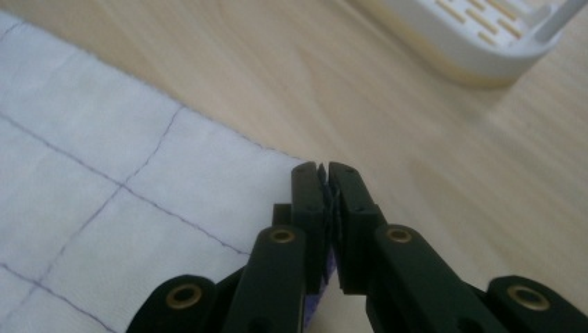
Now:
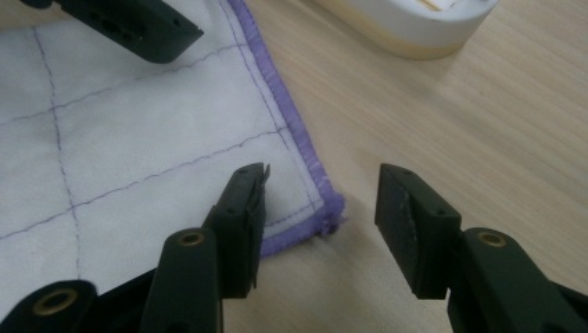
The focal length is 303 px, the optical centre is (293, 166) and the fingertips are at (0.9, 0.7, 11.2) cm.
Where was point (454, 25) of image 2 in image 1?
[511, 61]
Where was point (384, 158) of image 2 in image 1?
[433, 170]
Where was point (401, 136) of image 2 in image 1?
[450, 153]
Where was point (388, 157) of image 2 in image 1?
[438, 170]
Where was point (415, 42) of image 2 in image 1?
[472, 71]
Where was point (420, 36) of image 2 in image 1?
[478, 67]
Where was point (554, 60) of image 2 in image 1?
out of view
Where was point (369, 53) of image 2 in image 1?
[427, 76]
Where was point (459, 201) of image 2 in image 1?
[498, 217]
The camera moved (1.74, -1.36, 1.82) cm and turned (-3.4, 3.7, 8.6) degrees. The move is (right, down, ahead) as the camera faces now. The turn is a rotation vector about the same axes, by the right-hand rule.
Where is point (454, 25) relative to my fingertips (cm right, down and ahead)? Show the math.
Match in image 1: (511, 61)
Lens distortion: small
With the camera's turn undone = (511, 61) rotated by (3.4, -3.7, -8.6) degrees = (469, 16)
Parallax in x = 469 − 454 = 15 px
Pixels from centre = 469 − 293 = 176 px
Depth = (focal length × move right − pixels from centre × move ahead) ÷ parallax = (303 × 1.74 − 176 × 1.82) ÷ 15 = (527.22 − 320.32) ÷ 15 = 206.9 ÷ 15 = 13.8 cm
Right of the camera = (x − centre x) × depth ÷ focal length = (454 − 293) × 13.8 ÷ 303 = 7.3 cm
Down from the camera = (y − centre y) × depth ÷ focal length = (25 − 166) × 13.8 ÷ 303 = -6.4 cm
From the fingertips = (right, down, depth) − fingertips = (7.3, -6.4, 13.8) − (0.9, 0.7, 11.2) = (6.4, -7.1, 2.6) cm
Between the fingers? no
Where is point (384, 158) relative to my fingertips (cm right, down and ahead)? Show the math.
Match in image 1: (433, 170)
Lens distortion: small
With the camera's turn undone = (433, 170) rotated by (3.4, -3.7, -8.6) degrees = (408, 133)
Parallax in y = 133 − 158 = -25 px
Pixels from centre = 133 − 166 = -33 px
Depth = (focal length × move down − pixels from centre × move ahead) ÷ parallax = (303 × (-1.36) − (-33) × 1.82) ÷ (-25) = (-412.08 − (-60.06)) ÷ (-25) = -352.02 ÷ (-25) = 14.1 cm
Right of the camera = (x − centre x) × depth ÷ focal length = (384 − 293) × 14.1 ÷ 303 = 4.2 cm
Down from the camera = (y − centre y) × depth ÷ focal length = (158 − 166) × 14.1 ÷ 303 = -0.4 cm
From the fingertips = (right, down, depth) − fingertips = (4.2, -0.4, 14.1) − (0.9, 0.7, 11.2) = (3.3, -1.1, 2.9) cm
Between the fingers? no
